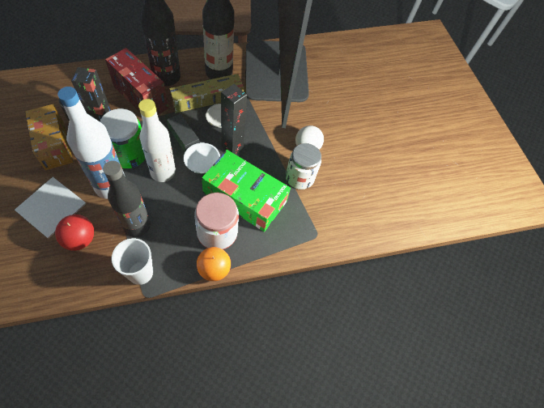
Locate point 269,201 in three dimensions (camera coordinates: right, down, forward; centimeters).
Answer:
(-0.7, -0.4, 87.8)

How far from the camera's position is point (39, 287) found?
31.77 inches

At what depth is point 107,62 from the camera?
0.989 m

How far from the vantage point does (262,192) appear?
888mm

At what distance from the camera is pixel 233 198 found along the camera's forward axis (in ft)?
2.878

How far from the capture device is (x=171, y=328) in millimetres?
1595

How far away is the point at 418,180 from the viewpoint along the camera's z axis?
102.5 cm

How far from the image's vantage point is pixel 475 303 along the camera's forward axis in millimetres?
1782

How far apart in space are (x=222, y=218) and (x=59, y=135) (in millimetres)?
433

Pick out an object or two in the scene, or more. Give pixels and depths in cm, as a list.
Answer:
- bottle (126,201): 75.1 cm
- tile (49,206): 88.6 cm
- box (91,92): 85.5 cm

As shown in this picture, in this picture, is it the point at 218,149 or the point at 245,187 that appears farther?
the point at 218,149

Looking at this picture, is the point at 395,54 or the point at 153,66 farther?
the point at 395,54

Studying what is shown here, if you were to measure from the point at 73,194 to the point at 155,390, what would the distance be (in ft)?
2.998

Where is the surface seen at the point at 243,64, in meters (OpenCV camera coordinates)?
(-0.081, -0.390, 1.152)

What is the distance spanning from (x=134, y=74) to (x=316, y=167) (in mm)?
489

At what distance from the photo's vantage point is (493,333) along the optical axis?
68.14 inches

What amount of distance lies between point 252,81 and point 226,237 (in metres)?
0.488

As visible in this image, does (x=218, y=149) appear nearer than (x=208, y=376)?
Yes
